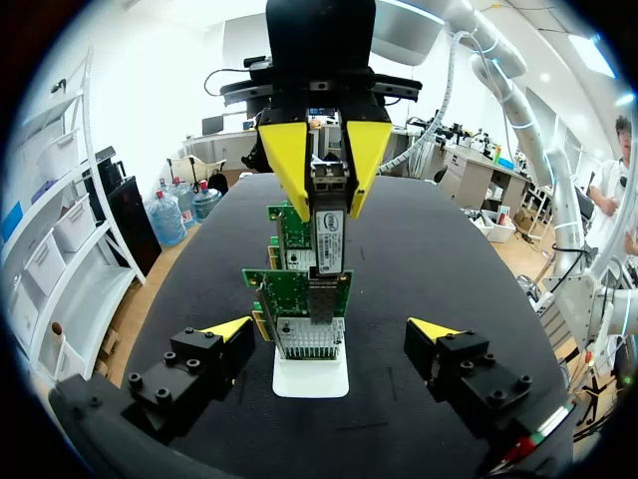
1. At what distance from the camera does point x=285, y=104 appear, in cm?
11.9
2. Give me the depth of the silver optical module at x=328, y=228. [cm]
10.7
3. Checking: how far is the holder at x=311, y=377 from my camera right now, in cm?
19.1
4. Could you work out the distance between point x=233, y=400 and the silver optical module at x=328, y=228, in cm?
20.9
